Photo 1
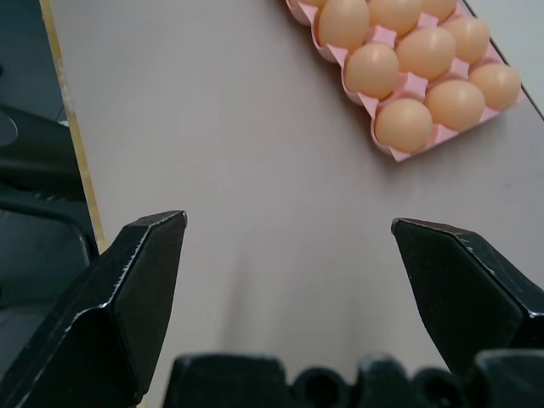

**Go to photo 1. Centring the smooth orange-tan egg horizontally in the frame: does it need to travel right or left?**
left

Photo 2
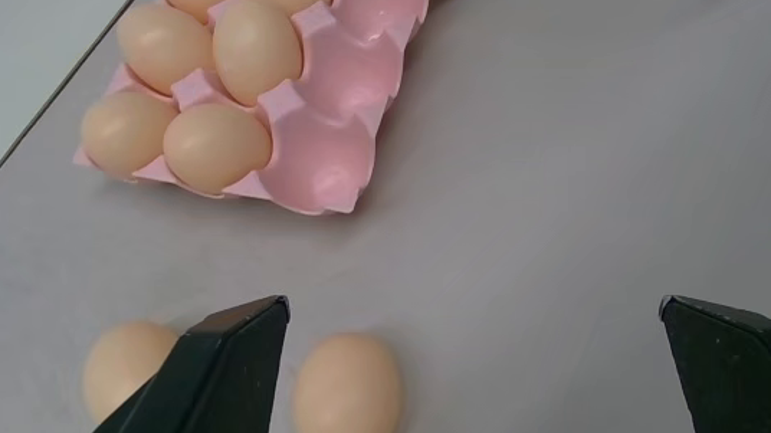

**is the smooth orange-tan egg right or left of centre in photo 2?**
left

